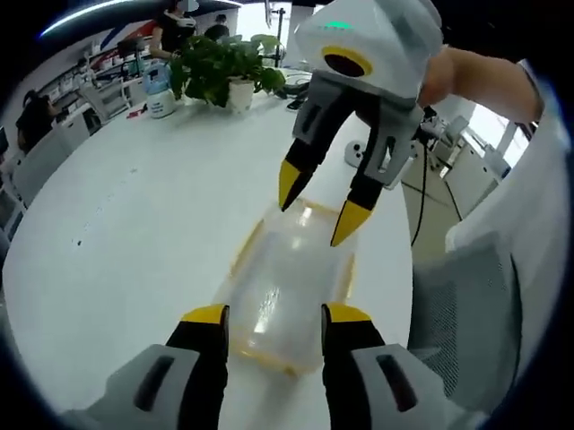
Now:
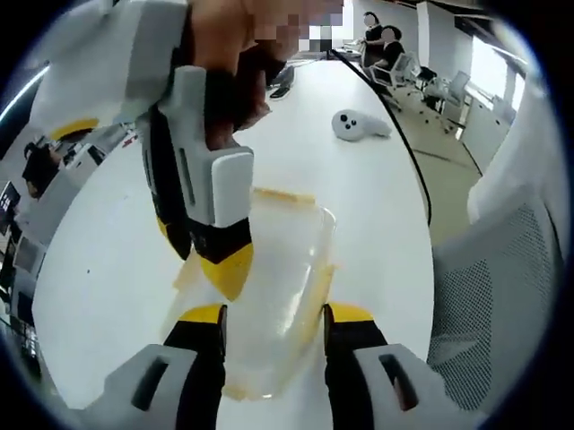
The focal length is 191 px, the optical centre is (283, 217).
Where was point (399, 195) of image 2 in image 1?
[391, 221]
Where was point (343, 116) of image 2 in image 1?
[356, 146]
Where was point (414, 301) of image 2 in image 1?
[398, 304]
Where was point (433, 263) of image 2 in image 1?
[413, 279]
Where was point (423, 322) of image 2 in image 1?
[404, 321]
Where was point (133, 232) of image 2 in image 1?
[140, 209]
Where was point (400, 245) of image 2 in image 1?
[389, 260]
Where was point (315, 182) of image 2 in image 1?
[327, 198]
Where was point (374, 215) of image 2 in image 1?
[371, 234]
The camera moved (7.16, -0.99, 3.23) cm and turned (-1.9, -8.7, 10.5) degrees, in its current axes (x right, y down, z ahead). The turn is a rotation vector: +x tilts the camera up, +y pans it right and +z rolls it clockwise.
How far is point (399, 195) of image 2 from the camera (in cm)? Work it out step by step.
Same point in image 1: (391, 221)
Lens distortion: too large to triangulate
Depth by eye ≈ 25.5 cm
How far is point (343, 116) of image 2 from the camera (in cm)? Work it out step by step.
Same point in image 1: (356, 146)
Lens distortion: too large to triangulate
Depth by eye ≈ 32.6 cm
